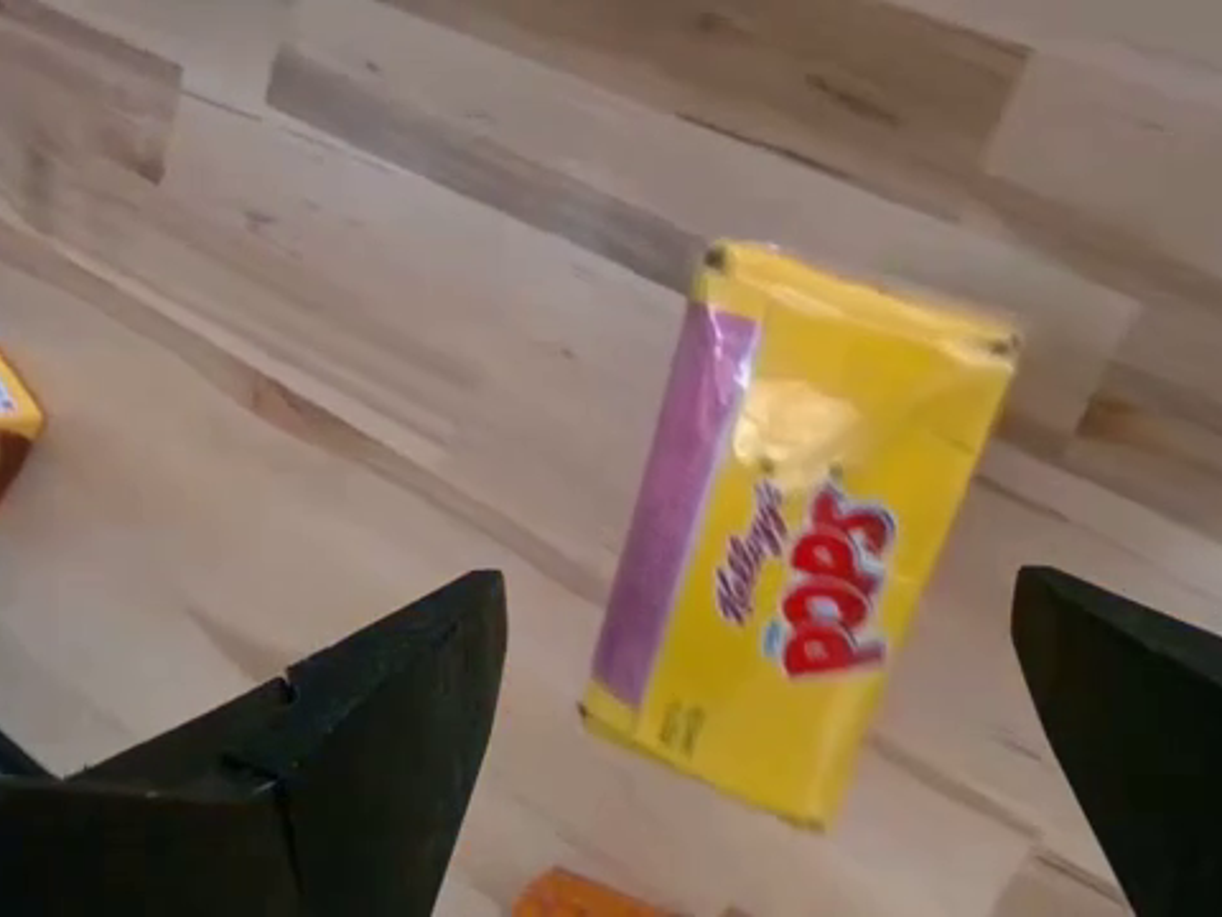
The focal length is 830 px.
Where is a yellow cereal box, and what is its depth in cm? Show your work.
Pixel: (841, 378)
Edge pixels: (685, 767), (870, 287)
Size in pixels = √((870 - 685)² + (767 - 287)²) = 514 px
Physical size ≈ 6.6 cm
Distance = focal length × physical size / size in pixels = 830 × 6.6 / 514 = 10.7 cm
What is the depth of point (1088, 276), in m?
0.199
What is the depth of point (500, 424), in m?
0.265
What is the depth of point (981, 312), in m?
0.208
